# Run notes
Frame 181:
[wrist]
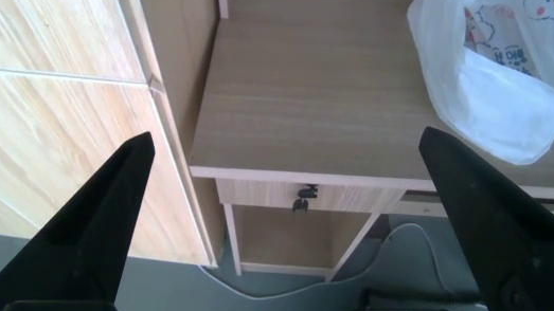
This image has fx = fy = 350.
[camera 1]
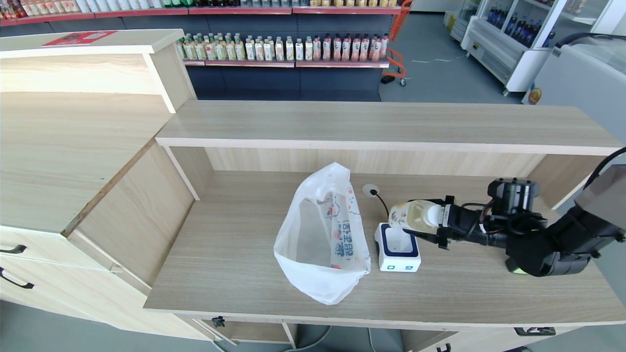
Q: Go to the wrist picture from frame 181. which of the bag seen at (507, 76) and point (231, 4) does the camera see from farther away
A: My answer is point (231, 4).
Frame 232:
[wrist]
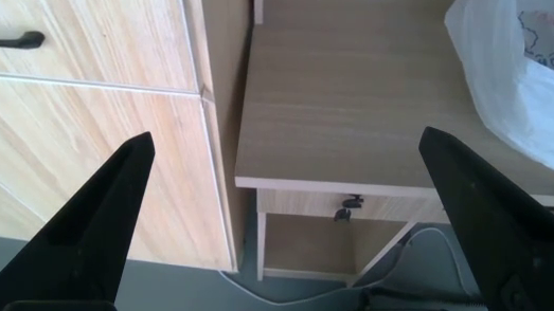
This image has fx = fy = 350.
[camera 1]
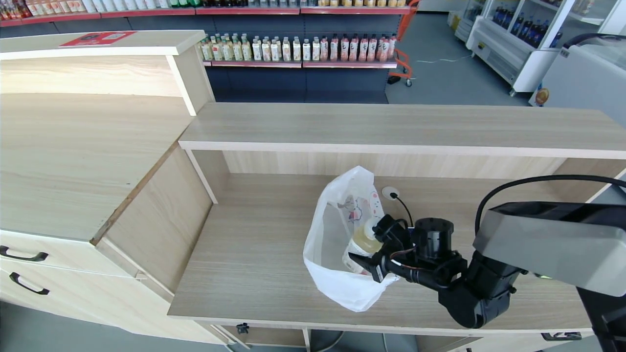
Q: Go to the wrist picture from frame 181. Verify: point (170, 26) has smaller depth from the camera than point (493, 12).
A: Yes.
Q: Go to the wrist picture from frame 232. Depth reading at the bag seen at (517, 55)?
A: It's about 41.4 cm away.
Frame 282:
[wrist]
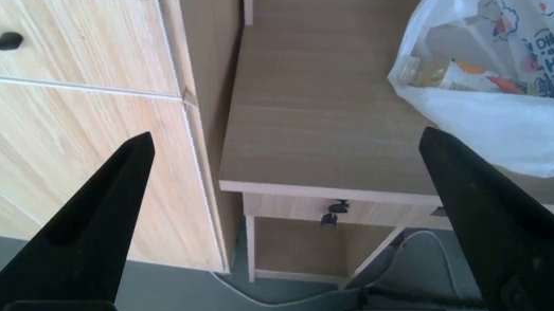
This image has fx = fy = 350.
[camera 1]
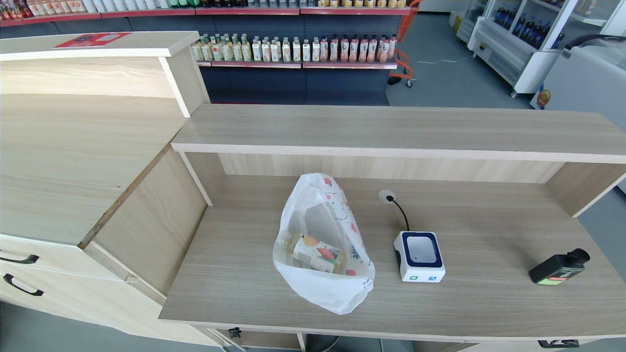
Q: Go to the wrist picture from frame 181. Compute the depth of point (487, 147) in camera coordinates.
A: Somewhere near 46.8 cm.
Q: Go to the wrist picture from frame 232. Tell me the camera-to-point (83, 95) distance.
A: Approximately 40.4 cm.
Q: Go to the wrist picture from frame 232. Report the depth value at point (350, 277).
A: I'd say 99.3 cm.
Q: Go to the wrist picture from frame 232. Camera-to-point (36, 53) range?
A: 35.5 cm.
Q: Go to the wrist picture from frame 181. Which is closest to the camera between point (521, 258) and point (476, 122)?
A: Point (521, 258).
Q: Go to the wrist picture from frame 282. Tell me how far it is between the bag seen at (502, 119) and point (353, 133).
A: Close to 17.5 cm.
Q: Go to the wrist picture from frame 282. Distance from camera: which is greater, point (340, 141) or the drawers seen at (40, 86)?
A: Point (340, 141) is the farther one.
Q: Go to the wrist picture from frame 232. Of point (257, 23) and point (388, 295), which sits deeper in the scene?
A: Point (388, 295), I'd say.
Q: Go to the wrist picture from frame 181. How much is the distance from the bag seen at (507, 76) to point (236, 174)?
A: Looks like 33.0 cm.
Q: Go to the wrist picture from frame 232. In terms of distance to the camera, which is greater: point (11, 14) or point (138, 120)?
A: point (138, 120)
